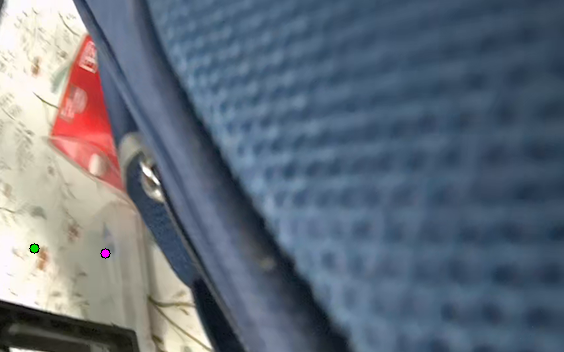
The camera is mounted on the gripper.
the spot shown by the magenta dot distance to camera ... 0.260 meters
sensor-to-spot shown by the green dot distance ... 0.313 meters
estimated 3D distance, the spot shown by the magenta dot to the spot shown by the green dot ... 0.098 meters
